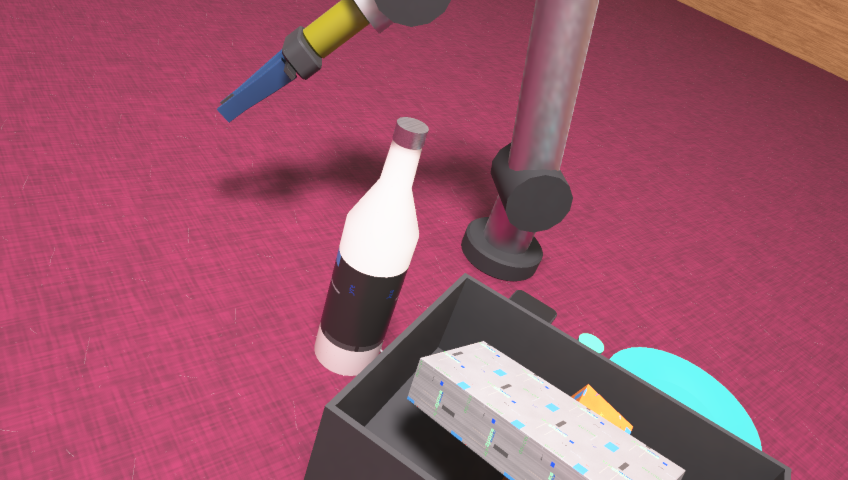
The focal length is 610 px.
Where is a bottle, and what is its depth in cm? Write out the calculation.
Location: (372, 259)
Opposite edges: (342, 237), (412, 255)
Size in pixels = sqrt((412 - 342)**2 + (255 - 237)**2) = 72 px
Real size ~ 7.2 cm
Distance = focal length * real size / size in pixels = 610 * 7.2 / 72 = 61.0 cm
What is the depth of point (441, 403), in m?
0.561
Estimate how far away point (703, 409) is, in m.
0.809
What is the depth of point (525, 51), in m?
1.958
